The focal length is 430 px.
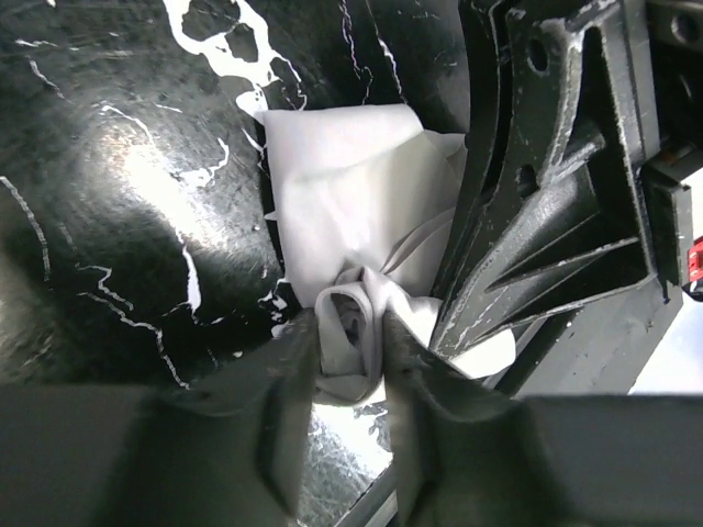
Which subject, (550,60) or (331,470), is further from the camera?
(331,470)

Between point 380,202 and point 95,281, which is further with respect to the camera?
point 380,202

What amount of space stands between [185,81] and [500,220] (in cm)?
9.8

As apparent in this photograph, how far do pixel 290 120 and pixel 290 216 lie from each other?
2.9cm

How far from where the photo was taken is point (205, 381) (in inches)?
3.31

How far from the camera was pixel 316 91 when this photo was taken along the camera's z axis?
0.451 ft

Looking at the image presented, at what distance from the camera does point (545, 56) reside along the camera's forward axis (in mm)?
96

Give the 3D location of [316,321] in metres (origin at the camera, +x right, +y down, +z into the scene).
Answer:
(-0.012, 0.017, 0.140)

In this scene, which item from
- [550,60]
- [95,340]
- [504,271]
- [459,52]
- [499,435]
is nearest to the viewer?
[499,435]

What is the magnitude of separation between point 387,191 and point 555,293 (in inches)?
2.84

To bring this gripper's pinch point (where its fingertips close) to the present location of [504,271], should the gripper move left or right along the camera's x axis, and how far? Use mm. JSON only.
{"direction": "right", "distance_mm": 53}

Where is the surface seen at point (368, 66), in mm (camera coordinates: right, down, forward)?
(5, -69, 147)

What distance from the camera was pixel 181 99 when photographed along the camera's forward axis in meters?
0.115

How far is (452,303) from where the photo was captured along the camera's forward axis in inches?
5.96

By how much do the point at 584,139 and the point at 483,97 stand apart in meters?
0.032

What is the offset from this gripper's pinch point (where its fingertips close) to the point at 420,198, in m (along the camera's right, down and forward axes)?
(0.028, -0.046, 0.015)

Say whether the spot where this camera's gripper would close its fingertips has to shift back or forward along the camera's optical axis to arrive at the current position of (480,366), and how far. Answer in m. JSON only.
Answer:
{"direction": "forward", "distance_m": 0.028}

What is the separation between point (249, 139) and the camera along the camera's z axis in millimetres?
128

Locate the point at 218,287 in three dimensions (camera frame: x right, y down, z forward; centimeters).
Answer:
(-4.1, 0.6, 13.1)

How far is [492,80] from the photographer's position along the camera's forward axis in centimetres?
11.8

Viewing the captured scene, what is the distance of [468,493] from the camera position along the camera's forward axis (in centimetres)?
5.1

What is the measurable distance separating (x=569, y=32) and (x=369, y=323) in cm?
9.3

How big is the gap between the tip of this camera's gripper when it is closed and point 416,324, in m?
0.025

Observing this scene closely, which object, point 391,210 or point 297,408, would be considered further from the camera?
point 391,210

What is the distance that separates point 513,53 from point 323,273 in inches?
3.33

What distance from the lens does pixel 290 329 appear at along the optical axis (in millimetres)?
123

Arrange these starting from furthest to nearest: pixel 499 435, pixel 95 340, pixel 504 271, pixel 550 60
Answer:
pixel 504 271, pixel 95 340, pixel 550 60, pixel 499 435
